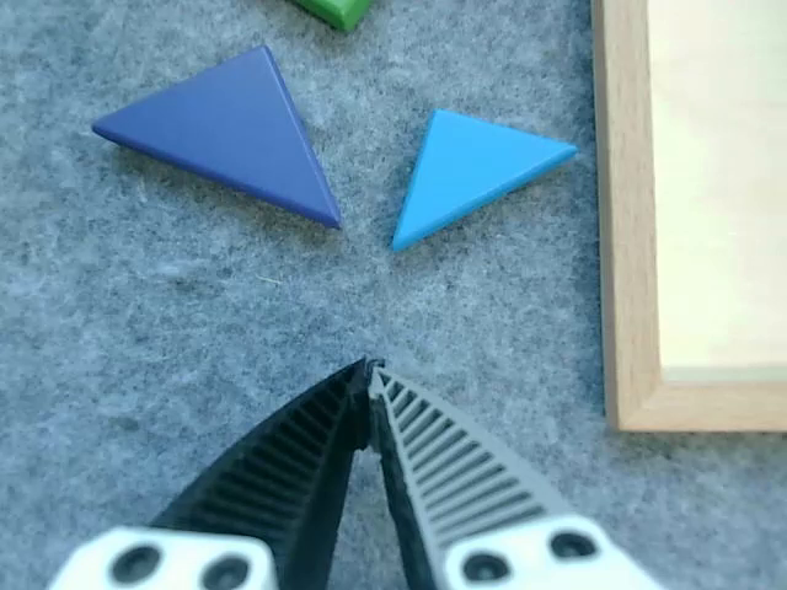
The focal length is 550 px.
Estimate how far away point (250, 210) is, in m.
0.138
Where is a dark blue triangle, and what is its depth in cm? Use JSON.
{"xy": [228, 130], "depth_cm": 13.0}
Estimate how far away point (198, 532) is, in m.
0.080
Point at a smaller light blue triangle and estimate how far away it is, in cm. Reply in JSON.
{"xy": [464, 170], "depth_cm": 12.6}
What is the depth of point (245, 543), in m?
0.073
